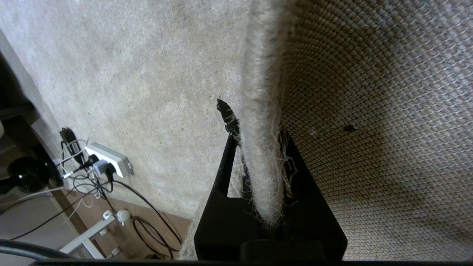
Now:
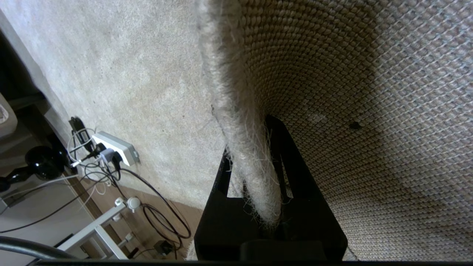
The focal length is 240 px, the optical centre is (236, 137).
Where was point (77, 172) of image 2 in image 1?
[63, 185]
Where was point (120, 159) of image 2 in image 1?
[114, 171]
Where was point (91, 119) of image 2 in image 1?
[84, 131]
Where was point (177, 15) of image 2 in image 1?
[182, 36]
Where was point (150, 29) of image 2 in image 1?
[154, 47]
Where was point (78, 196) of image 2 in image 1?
[62, 211]
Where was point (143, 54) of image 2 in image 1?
[145, 70]
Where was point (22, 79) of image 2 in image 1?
[11, 89]
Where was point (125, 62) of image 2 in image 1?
[126, 76]
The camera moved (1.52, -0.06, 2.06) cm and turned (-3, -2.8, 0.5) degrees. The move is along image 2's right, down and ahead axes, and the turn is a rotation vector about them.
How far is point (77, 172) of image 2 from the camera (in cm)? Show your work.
In image 1: (63, 185)
Lens distortion: small
Without the rotation = (63, 185) rotated by (3, 2.8, -0.5) degrees = (82, 172)
Shift in x = 82 − 77 = 5 px, too small to triangulate
Depth ≈ 145.2 cm
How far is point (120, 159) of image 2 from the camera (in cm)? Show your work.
In image 1: (114, 171)
Lens distortion: small
Without the rotation = (114, 171) rotated by (3, 2.8, -0.5) degrees = (129, 159)
Shift in x = 129 − 120 = 9 px, too small to triangulate
Depth ≈ 66.0 cm
